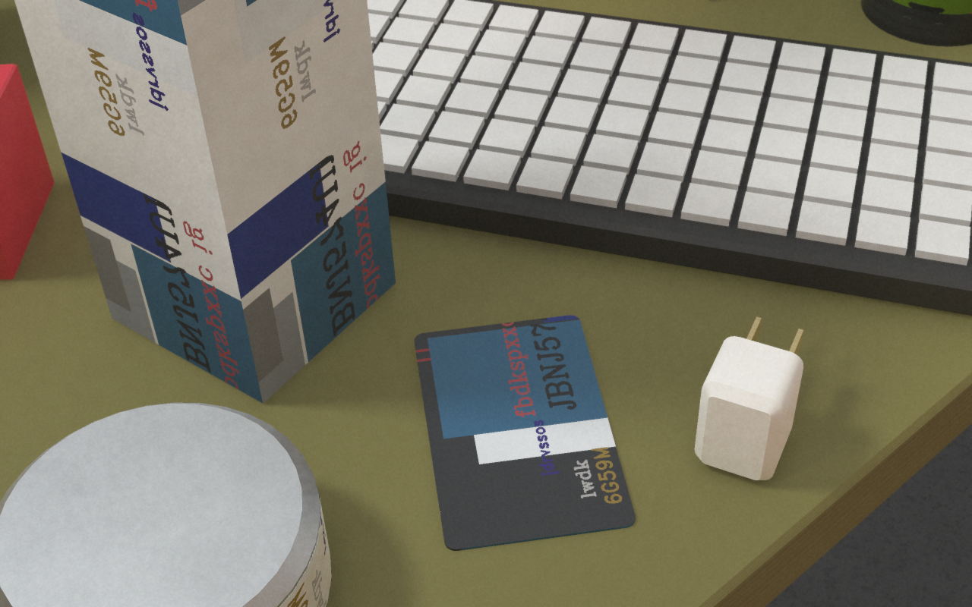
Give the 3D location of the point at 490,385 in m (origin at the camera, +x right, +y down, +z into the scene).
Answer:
(0.002, 0.025, 0.417)

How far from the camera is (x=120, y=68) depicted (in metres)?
0.350

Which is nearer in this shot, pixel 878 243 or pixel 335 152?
pixel 335 152

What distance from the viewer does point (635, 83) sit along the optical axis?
50.4 cm

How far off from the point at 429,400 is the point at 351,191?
6.8 centimetres

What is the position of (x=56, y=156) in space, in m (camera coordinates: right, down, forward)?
(-0.162, -0.056, 0.510)

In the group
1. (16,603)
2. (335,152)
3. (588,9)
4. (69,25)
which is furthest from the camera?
(588,9)

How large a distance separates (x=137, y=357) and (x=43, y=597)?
0.120 meters

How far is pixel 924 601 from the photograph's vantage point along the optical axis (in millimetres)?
1420

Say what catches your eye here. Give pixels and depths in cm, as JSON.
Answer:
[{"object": "charger", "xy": [749, 405], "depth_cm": 36.6}]

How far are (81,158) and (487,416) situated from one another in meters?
0.141

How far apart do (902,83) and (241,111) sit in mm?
266

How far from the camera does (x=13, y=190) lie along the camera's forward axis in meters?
0.458

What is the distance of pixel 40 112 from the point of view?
0.531 m

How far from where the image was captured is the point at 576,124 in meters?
0.486

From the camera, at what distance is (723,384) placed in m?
0.368

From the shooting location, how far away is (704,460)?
0.388 meters

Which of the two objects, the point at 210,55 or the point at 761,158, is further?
the point at 761,158
